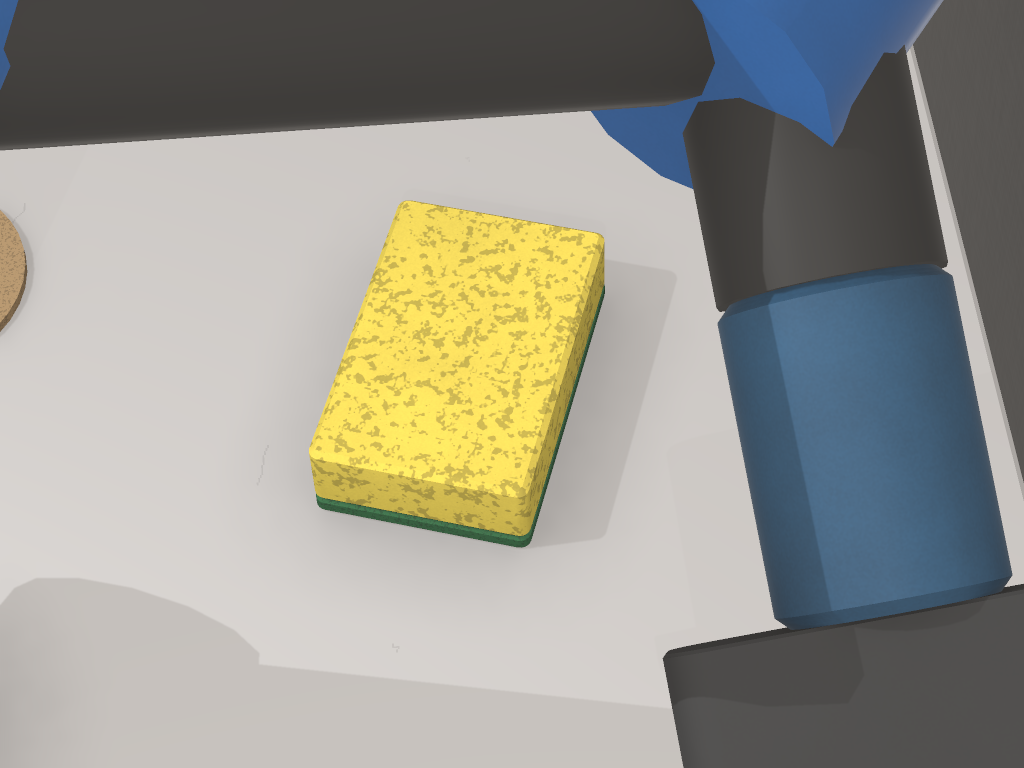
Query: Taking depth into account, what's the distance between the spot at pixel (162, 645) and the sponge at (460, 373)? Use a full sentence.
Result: The segment joining the spot at pixel (162, 645) and the sponge at (460, 373) has a length of 13.1 cm.
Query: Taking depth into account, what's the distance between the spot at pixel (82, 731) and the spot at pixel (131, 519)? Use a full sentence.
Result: The segment joining the spot at pixel (82, 731) and the spot at pixel (131, 519) has a length of 8.0 cm.
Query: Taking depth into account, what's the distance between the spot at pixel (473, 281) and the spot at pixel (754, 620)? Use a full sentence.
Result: The segment joining the spot at pixel (473, 281) and the spot at pixel (754, 620) has a length of 15.0 cm.
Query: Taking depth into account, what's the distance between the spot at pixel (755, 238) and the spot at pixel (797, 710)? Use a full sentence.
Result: The segment joining the spot at pixel (755, 238) and the spot at pixel (797, 710) has a length of 10.1 cm.
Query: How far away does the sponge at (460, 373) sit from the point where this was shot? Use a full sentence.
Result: In camera coordinates, the sponge at (460, 373) has a depth of 87.5 cm.
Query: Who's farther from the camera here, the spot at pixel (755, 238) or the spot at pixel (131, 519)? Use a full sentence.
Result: From the camera's viewpoint, the farther of the spot at pixel (755, 238) and the spot at pixel (131, 519) is the spot at pixel (131, 519).
